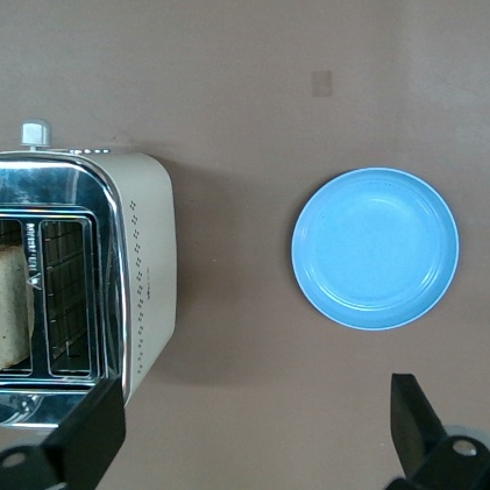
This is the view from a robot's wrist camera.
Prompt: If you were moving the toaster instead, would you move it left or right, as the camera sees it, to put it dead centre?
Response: right

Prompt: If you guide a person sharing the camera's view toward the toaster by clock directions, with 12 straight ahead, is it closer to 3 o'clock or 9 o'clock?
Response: 9 o'clock

